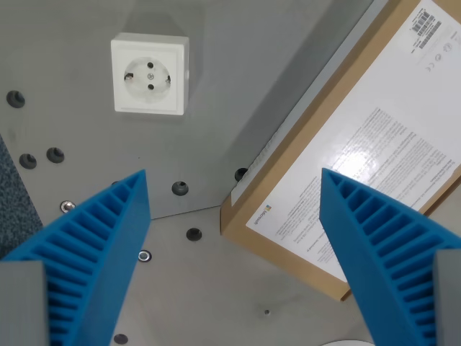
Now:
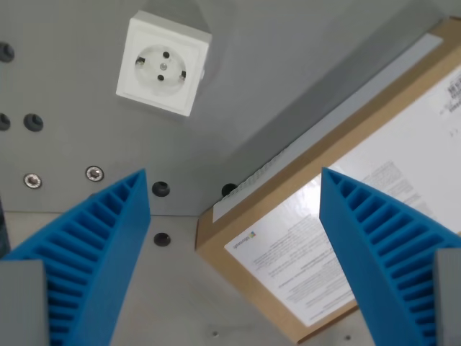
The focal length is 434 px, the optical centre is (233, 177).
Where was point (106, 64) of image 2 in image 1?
[103, 88]
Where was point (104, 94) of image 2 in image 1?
[108, 114]
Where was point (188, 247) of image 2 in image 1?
[218, 236]
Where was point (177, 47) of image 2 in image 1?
[157, 55]
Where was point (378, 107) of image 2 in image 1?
[351, 61]
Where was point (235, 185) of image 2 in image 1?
[246, 168]
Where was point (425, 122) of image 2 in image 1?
[399, 64]
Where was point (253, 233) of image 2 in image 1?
[268, 207]
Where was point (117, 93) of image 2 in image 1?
[116, 109]
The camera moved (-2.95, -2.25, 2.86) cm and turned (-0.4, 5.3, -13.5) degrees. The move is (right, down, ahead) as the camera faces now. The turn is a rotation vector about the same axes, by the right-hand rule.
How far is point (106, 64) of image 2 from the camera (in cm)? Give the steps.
In image 1: (103, 88)
Lens distortion: small
Without the rotation = (103, 88) rotated by (0.4, -5.3, 13.5) degrees = (84, 48)
Parallax in x = 84 - 106 = -22 px
Pixels from centre = 84 - 233 = -149 px
Depth = (focal length × move right - pixels from centre × move ahead) / parallax = (434 × (-2.95) - (-149) × 2.86) / (-22) = (-1280.3 - (-426.14)) / (-22) = -854.16 / (-22) = 38.8 cm
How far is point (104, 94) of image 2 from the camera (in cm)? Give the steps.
In image 1: (108, 114)
Lens distortion: small
Without the rotation = (108, 114) rotated by (0.4, -5.3, 13.5) degrees = (83, 76)
Parallax in x = 83 - 104 = -21 px
Pixels from centre = 83 - 233 = -150 px
Depth = (focal length × move right - pixels from centre × move ahead) / parallax = (434 × (-2.95) - (-150) × 2.86) / (-21) = (-1280.3 - (-429)) / (-21) = -851.3 / (-21) = 40.5 cm
